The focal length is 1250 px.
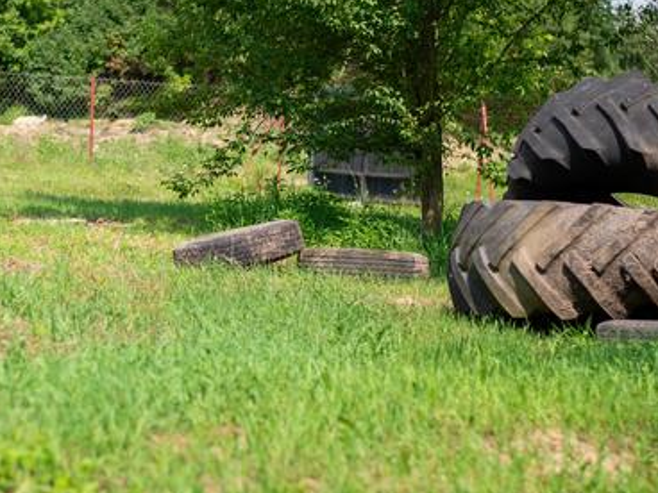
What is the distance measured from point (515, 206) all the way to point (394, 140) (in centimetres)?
513

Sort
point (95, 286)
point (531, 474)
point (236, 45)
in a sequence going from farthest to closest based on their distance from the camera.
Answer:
1. point (236, 45)
2. point (95, 286)
3. point (531, 474)

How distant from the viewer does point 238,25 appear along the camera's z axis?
476 inches

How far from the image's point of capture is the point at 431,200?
41.8 ft

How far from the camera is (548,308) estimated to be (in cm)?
702

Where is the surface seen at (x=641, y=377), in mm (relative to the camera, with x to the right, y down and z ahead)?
(1409, 594, 5752)

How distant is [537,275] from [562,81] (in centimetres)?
706

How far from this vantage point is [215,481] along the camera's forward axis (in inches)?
163

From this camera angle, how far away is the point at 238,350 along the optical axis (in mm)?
5894

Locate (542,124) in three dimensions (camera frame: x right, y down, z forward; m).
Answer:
(1.46, -0.84, 8.62)

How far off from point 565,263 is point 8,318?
306cm

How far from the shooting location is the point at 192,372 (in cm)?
539

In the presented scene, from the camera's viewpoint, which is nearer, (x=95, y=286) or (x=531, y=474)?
(x=531, y=474)

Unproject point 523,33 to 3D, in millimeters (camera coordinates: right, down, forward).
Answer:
(1910, -2108, 12382)

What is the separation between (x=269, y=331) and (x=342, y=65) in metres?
6.46

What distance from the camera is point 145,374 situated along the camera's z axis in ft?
17.4

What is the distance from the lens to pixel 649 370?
19.4ft

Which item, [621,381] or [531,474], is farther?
[621,381]

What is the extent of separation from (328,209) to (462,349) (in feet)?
22.6

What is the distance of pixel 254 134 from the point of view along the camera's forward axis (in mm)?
12602

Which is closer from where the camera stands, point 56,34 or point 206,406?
point 206,406

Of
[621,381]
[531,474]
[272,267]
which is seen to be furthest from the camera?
[272,267]

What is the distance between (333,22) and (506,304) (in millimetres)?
4914
